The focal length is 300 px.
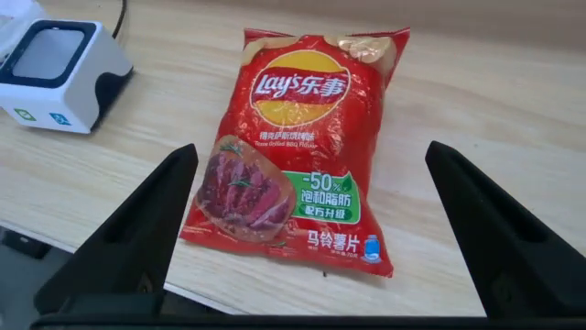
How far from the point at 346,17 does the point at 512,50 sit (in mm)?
211

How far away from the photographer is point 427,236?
26.6cm

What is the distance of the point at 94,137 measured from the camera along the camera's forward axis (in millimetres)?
354

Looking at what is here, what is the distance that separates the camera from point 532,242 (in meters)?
0.077

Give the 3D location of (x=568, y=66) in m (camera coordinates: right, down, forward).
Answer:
(0.320, -0.118, 0.347)

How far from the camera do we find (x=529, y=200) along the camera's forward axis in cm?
27.5

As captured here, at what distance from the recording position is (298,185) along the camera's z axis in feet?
0.767

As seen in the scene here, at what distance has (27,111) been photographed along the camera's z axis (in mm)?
340

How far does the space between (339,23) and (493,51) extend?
0.644 feet

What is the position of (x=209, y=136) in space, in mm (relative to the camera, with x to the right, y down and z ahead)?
(-95, -36, 340)

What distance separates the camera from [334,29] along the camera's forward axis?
40.6 cm

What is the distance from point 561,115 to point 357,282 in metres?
0.285

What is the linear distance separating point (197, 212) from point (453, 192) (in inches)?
8.41

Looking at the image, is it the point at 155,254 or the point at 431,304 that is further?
the point at 431,304

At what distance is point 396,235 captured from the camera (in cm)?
26.9

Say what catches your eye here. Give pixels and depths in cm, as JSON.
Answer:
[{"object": "chips bag", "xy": [302, 146], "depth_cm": 23.6}, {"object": "scanner", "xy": [56, 63], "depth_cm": 32.9}]

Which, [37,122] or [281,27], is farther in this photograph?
[281,27]

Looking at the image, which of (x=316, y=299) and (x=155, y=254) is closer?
(x=155, y=254)
